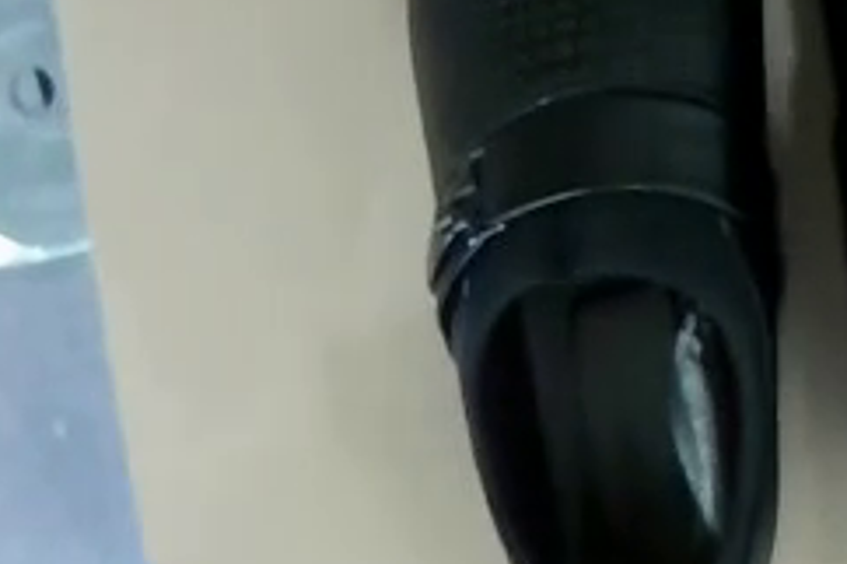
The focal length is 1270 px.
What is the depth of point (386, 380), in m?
0.376
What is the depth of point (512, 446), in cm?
28.5
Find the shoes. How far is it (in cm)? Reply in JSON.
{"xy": [603, 89], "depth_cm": 26.2}
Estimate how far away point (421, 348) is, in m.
0.371
